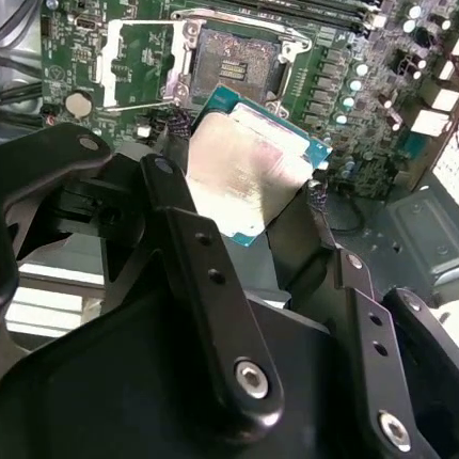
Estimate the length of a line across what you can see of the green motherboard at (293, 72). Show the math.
Physical span ≈ 29.0 cm
Opposite edges: (44, 72), (429, 72)
Span in the image = 429 - 44 = 385 px
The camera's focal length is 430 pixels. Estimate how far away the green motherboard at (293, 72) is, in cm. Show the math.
Depth = focal length · physical span / span in the image = 430 · 29.0 / 385 = 32.4 cm
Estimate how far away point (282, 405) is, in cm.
6.1
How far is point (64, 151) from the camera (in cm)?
9.7
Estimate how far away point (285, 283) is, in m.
0.134
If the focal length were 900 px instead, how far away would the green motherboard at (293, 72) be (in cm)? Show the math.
Depth = focal length · physical span / span in the image = 900 · 29.0 / 385 = 67.8 cm
